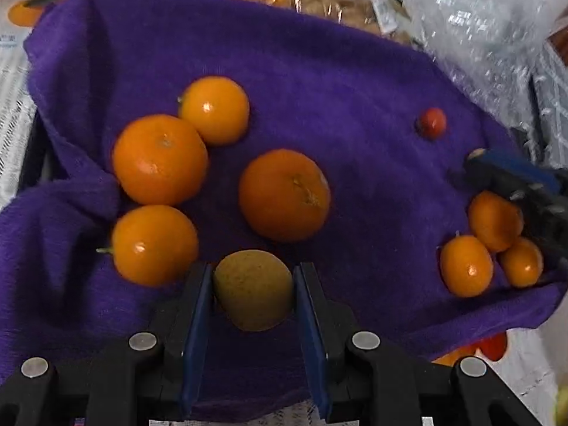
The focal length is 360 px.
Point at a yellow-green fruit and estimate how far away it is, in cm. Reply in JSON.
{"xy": [252, 283], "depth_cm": 11.8}
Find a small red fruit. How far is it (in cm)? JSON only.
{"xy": [432, 124], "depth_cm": 23.5}
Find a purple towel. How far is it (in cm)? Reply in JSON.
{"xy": [340, 95], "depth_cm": 23.9}
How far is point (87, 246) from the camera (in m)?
0.13
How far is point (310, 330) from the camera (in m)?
0.09
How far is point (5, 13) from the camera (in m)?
0.19
